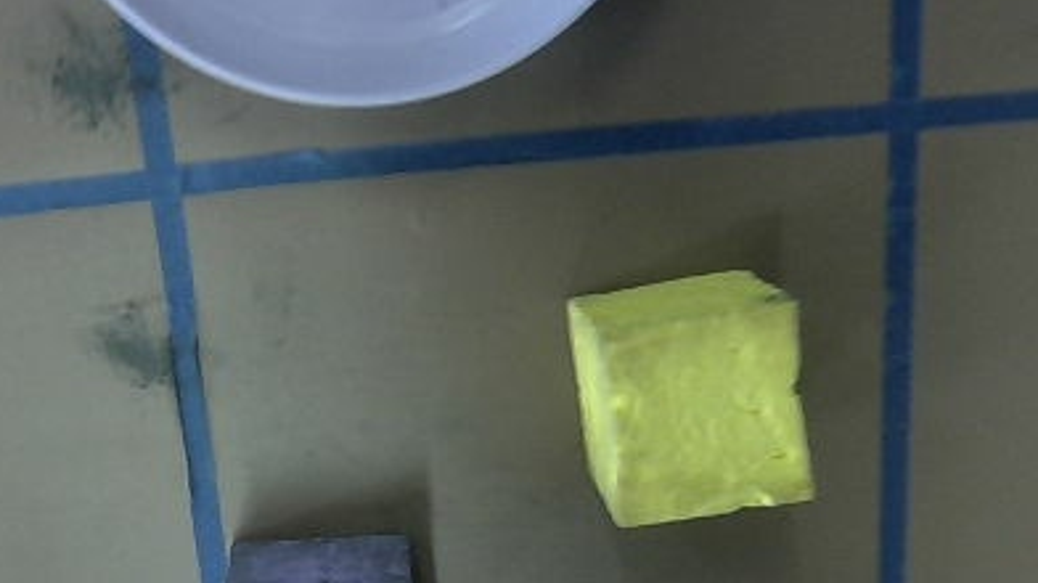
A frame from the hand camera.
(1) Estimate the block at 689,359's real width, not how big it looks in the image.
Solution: ~6.7 centimetres.
